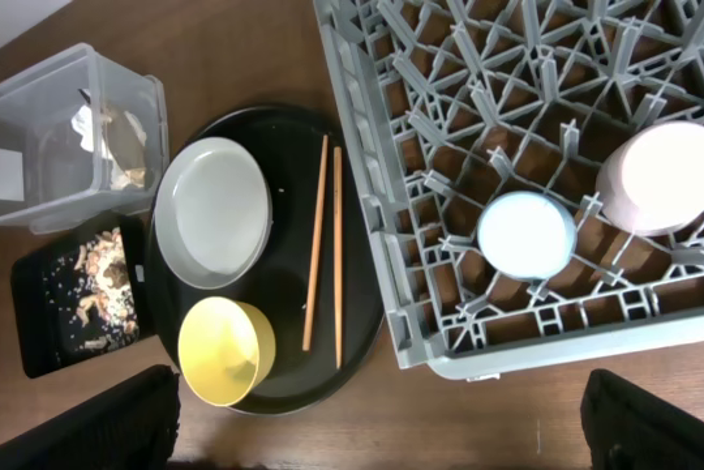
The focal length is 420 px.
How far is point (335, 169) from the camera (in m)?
0.464
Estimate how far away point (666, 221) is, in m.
0.271
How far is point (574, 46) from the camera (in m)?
0.370
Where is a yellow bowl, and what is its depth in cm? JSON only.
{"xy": [227, 334], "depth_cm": 51.0}
